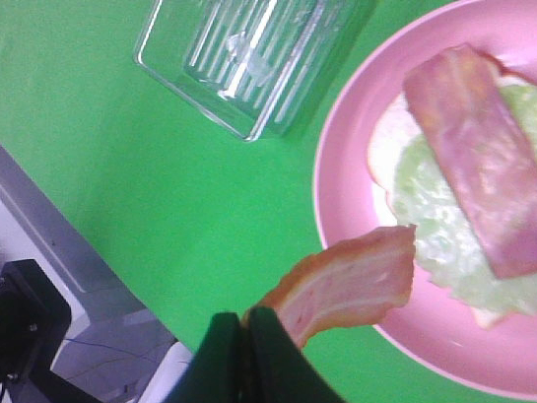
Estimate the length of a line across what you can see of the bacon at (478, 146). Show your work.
Actual size ≈ 12.7 cm
Edges: (437, 55), (535, 271)
Apparent size = sqrt((535 - 437)^2 + (271 - 55)^2) = 237 px
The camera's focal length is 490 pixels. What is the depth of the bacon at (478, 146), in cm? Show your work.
Depth = focal length * actual size / apparent size = 490 * 12.7 / 237 = 26.3 cm
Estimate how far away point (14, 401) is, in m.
0.54
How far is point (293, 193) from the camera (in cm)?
36.8
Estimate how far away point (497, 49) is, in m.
0.28
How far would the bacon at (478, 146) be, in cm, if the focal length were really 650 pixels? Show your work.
Depth = focal length * actual size / apparent size = 650 * 12.7 / 237 = 34.8 cm
